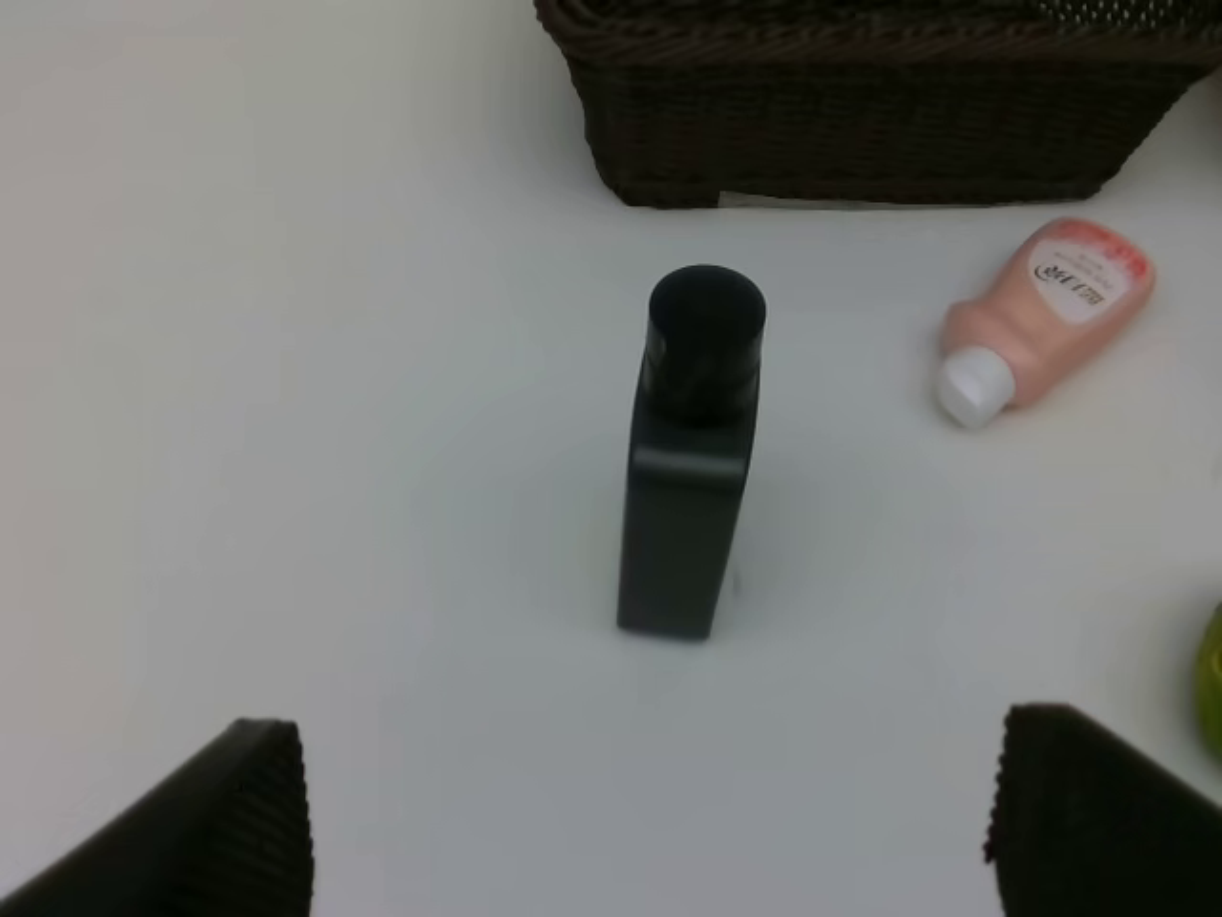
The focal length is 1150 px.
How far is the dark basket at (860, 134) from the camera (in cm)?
48.4
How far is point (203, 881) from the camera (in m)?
0.096
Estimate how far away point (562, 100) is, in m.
0.573
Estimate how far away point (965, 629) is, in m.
0.412
